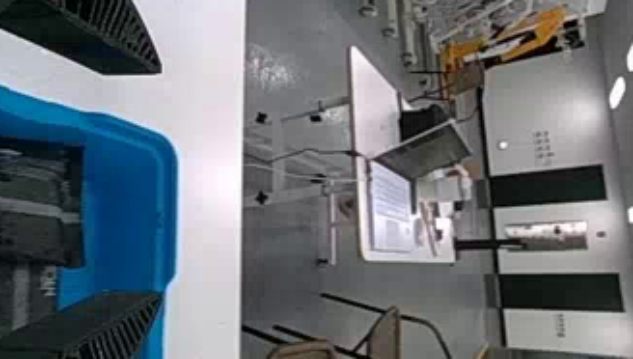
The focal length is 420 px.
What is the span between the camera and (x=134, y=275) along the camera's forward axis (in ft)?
1.12

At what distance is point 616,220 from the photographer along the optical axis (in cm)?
815.7

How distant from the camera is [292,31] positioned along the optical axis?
2366 millimetres

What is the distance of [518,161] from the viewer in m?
8.75

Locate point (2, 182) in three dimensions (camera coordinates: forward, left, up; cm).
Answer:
(26.1, 20.0, -0.2)

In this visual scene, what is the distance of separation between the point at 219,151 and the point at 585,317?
31.993 ft

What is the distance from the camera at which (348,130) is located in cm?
293.1

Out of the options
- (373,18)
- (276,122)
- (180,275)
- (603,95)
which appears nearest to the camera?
(180,275)

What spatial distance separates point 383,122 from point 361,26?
7.650ft

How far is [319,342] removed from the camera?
4.358ft

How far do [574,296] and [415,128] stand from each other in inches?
345.51

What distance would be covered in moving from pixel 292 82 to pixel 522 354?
8632mm

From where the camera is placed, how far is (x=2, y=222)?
25.9cm

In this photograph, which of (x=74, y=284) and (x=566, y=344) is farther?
(x=566, y=344)

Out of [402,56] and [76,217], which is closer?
[76,217]

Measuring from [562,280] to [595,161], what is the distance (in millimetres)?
2476

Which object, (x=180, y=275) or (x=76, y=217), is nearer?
(x=76, y=217)

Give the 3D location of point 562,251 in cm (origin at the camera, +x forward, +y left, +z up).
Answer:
(857.7, -501.2, -147.9)

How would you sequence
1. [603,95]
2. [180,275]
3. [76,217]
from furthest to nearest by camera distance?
[603,95], [180,275], [76,217]

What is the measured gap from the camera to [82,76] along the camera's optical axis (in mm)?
373

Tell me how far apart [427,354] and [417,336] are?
39.7cm

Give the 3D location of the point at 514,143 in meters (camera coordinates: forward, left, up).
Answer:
(8.730, -4.095, 0.741)

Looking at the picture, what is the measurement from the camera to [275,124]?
1378mm
